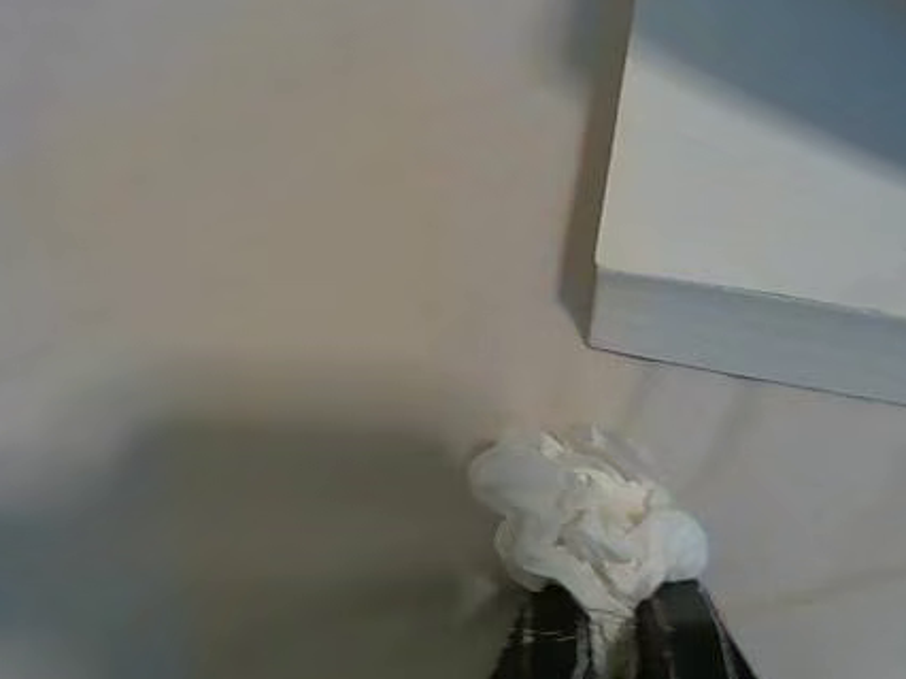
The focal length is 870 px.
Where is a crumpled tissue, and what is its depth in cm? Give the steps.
Pixel: (588, 516)
Edges: (494, 443), (649, 598)
Span in pixels = sqrt((649 - 494)**2 + (598 - 443)**2) = 219 px
Physical span ~ 2.3 cm
Depth = focal length * physical span / span in pixels = 870 * 2.3 / 219 = 9.1 cm
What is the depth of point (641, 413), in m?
0.112
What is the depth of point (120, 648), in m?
0.100
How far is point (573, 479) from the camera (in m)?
0.093
